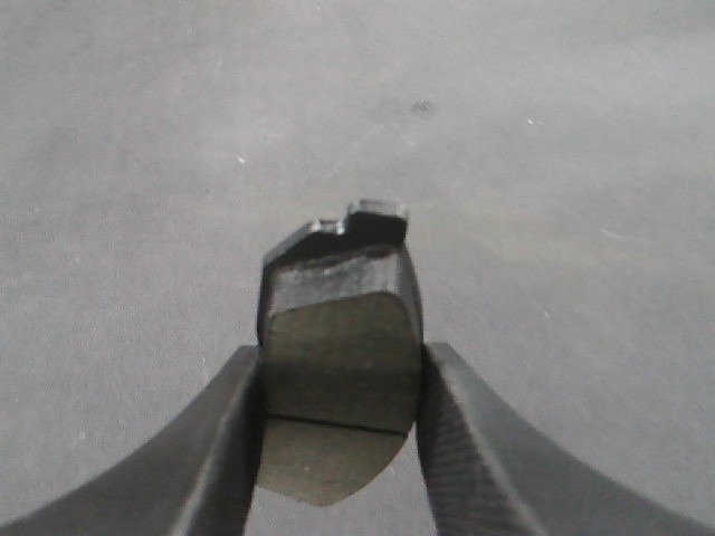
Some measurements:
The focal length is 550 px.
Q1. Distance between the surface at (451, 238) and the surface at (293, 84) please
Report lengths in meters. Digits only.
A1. 0.258

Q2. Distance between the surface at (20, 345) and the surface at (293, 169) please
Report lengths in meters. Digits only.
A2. 0.244

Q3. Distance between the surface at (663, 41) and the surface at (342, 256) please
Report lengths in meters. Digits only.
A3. 0.644

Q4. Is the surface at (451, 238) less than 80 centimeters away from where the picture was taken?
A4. yep

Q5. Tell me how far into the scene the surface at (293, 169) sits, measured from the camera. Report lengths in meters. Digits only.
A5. 0.483

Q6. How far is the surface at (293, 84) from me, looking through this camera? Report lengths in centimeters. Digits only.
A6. 57.4

